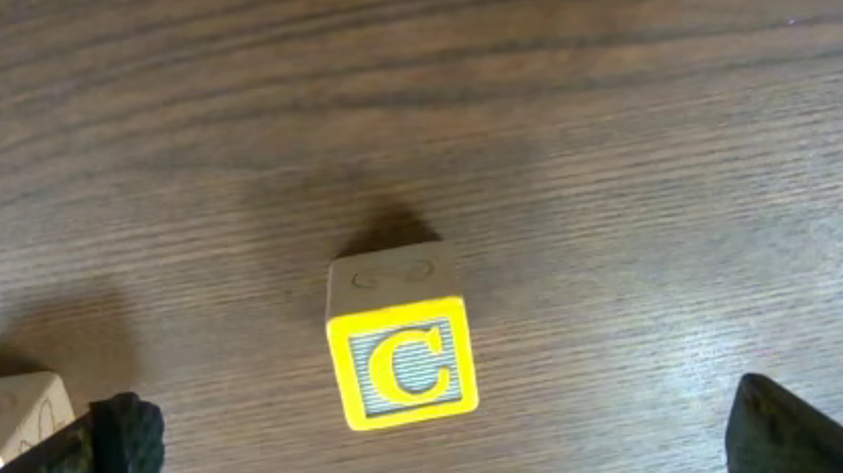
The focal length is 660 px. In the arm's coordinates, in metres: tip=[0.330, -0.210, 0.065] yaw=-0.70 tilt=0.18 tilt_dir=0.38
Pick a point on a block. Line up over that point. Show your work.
Block: pixel (397, 313)
Where the gripper would land: (400, 283)
Error right in the picture ≈ 0.000 m
Error up in the picture ≈ -0.004 m
Picture right, in the arm's axes = (cos(yaw), sin(yaw)) = (cos(-0.70), sin(-0.70)) = (0.765, -0.644)
Picture up, in the arm's axes = (-sin(yaw), cos(yaw)) = (0.644, 0.765)
Move = error right · picture right + error up · picture up = 0.000 · (0.765, -0.644) + (-0.004) · (0.644, 0.765) = (-0.003, -0.003) m
New position = tip + move = (0.330, -0.210) + (-0.003, -0.003) = (0.327, -0.213) m
Length of the move = √((-0.003)² + (-0.003)²) = 0.004 m
Already lined up (within 0.02 m)? 0.004 < 0.02, so yes
